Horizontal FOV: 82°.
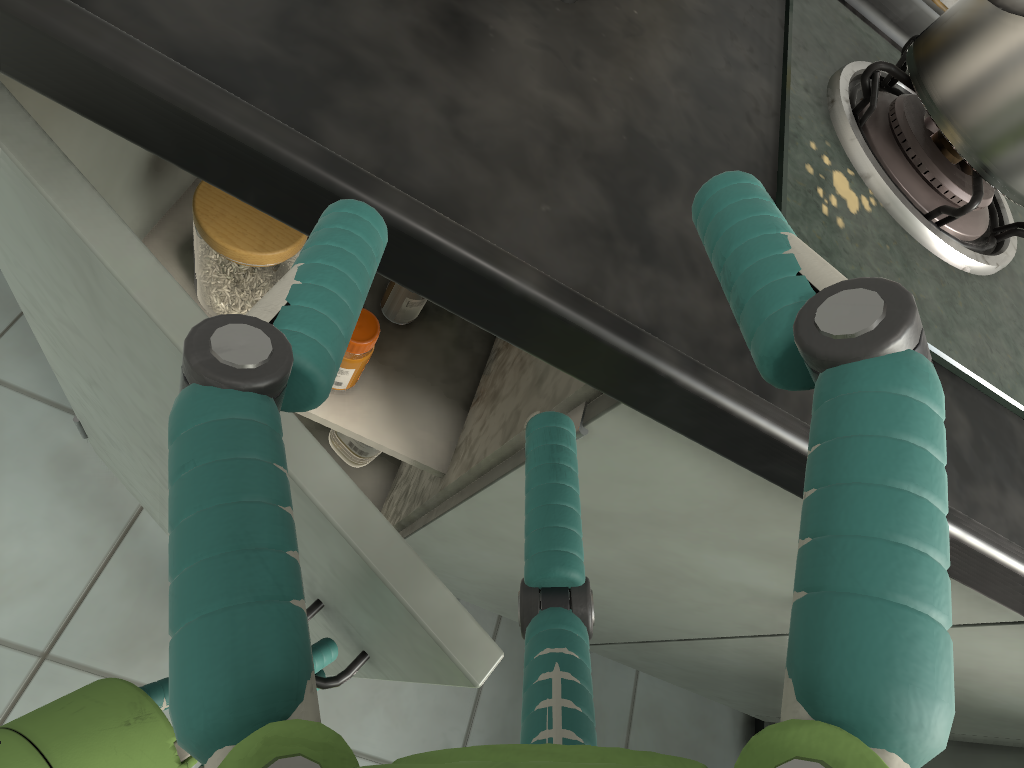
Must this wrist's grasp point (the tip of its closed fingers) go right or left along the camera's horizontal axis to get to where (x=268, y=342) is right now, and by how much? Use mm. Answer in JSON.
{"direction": "left", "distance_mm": 41}

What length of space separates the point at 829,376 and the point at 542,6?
0.371m

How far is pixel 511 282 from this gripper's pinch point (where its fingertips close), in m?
0.136

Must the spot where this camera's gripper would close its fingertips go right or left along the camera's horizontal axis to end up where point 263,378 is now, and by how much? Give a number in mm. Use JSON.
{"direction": "left", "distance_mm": 40}

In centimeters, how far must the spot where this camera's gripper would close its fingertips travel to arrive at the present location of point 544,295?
13.9

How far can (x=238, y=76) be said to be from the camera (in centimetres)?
24.2

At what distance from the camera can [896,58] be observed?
59.0 centimetres

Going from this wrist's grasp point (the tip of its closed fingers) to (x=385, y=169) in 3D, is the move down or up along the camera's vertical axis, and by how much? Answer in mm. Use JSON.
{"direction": "up", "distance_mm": 80}

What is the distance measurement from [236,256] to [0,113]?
9.11 inches

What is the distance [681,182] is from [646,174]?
0.027 metres

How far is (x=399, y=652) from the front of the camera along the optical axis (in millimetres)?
285

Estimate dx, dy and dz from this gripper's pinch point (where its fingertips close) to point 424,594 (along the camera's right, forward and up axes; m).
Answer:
(-0.042, 0.109, -0.099)

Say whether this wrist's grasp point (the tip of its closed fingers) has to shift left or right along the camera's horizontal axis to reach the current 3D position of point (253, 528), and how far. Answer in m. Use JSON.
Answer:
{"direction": "left", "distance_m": 0.036}

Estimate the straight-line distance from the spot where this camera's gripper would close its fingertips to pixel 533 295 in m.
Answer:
0.138

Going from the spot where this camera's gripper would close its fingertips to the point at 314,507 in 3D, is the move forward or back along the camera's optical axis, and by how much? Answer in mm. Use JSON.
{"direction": "forward", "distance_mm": 108}

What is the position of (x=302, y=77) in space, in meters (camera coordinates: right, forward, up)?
(-0.092, 0.257, 0.134)

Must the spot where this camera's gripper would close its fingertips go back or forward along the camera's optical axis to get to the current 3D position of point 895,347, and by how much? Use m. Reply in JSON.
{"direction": "back", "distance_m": 0.060}

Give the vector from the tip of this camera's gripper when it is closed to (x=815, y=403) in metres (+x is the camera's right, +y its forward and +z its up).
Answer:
(0.032, -0.055, -0.016)

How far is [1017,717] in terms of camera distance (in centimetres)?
62.6

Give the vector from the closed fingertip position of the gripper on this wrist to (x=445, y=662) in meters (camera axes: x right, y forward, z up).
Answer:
(-0.034, 0.112, -0.128)
